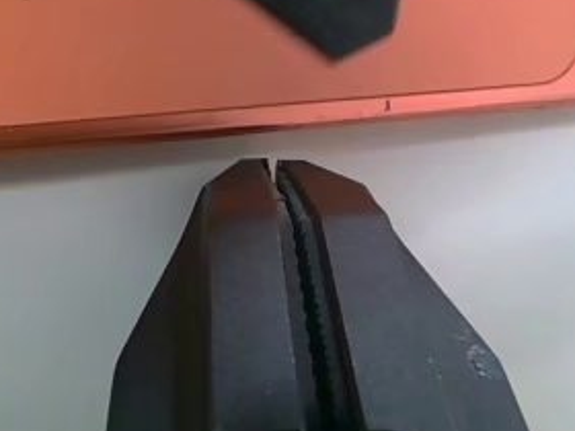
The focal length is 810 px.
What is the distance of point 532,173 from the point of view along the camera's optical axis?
0.413 ft

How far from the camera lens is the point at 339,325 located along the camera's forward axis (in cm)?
6.7

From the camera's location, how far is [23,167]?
0.314 feet

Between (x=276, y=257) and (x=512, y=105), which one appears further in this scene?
(x=512, y=105)

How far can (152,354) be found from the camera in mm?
66

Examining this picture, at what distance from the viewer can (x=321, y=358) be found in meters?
0.07

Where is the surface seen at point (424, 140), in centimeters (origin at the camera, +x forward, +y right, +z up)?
(11.6, 1.9, 1.1)

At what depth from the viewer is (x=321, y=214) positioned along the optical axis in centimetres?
7.6

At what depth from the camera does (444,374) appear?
0.214ft

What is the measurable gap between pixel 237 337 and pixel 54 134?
0.111ft

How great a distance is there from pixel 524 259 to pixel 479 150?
1.7cm

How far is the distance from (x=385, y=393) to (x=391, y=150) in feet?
0.19

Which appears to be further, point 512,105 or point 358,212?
point 512,105

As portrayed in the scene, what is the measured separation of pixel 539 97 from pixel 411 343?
0.07 meters

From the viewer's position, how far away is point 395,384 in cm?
6.4

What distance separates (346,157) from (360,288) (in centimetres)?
4.0

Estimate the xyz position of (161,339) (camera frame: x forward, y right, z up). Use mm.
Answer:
(67, -10, -10)

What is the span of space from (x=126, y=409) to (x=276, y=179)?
32 mm

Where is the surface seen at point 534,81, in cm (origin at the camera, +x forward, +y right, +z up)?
(12.4, 3.7, 2.0)

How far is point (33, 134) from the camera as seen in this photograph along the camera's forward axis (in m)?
0.08
